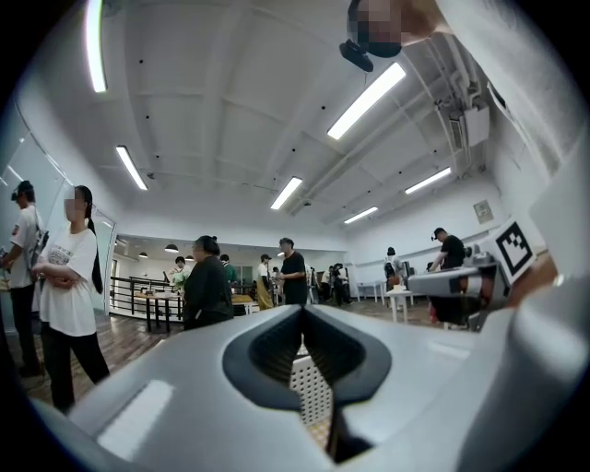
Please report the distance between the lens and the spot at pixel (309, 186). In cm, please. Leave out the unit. 366.6
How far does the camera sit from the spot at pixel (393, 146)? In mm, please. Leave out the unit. 2235
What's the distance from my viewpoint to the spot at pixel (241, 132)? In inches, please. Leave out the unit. 83.6
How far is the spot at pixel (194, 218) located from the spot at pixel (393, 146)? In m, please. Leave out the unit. 5.029
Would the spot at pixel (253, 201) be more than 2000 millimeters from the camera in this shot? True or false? True.
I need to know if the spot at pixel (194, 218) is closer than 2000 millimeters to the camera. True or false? False.
